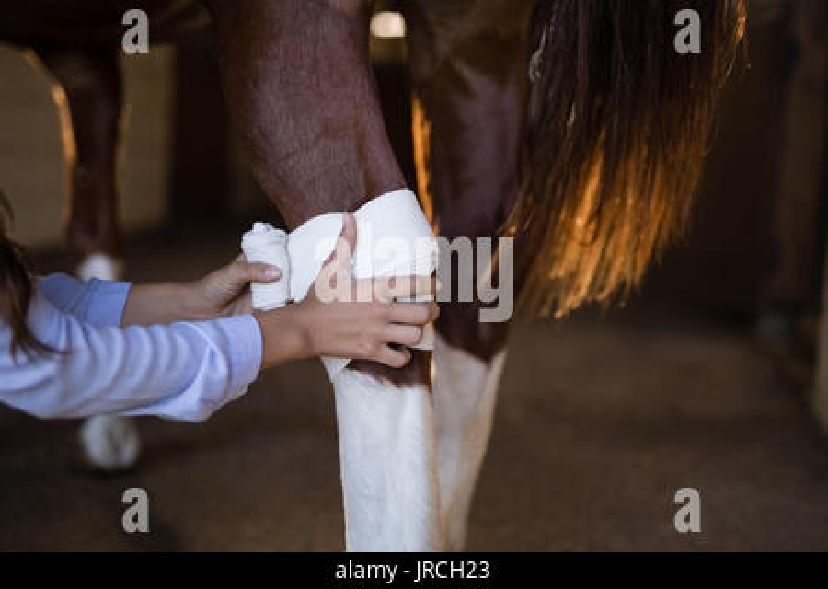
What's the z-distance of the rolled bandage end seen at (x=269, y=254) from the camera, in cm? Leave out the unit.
132.7
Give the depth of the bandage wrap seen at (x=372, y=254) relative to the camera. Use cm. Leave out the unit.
127.9
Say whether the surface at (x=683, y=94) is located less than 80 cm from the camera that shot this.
No
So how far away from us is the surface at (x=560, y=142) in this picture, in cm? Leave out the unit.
155.8
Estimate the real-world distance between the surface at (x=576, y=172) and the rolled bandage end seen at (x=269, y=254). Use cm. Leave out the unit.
42.4
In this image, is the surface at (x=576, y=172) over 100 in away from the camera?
No
